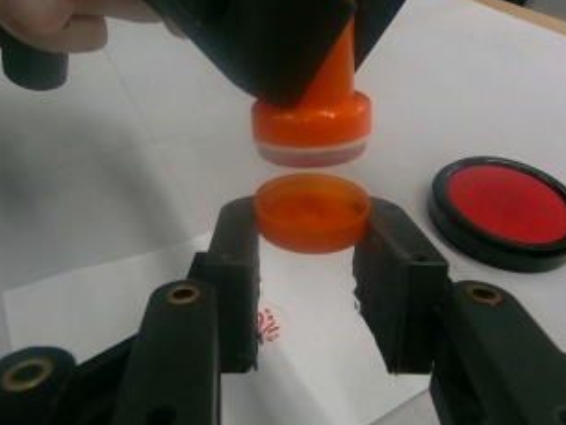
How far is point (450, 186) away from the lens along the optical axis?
0.20 metres

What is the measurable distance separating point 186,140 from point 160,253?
8.9 cm

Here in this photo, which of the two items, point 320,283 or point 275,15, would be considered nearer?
point 275,15

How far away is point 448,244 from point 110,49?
0.30 m

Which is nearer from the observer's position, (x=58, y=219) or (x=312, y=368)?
(x=312, y=368)

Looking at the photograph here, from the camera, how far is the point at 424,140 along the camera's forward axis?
0.25 metres

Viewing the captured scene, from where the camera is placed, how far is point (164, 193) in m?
0.21

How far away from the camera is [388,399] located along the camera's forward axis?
5.45 inches

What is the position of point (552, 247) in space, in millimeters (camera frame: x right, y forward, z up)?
(114, 173, -15)

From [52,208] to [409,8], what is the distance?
15.47 inches

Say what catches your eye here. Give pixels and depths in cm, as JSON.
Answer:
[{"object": "shallow orange cap", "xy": [310, 212], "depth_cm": 7.6}]

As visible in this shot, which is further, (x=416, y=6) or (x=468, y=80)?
(x=416, y=6)

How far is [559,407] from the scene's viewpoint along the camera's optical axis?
4.6 cm

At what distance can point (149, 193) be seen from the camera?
21.0 centimetres

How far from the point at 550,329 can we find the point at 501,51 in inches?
10.96

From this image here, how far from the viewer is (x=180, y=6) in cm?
7.1

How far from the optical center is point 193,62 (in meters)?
0.32

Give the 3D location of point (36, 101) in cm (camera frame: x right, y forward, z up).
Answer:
(-17.0, 27.1, 7.7)
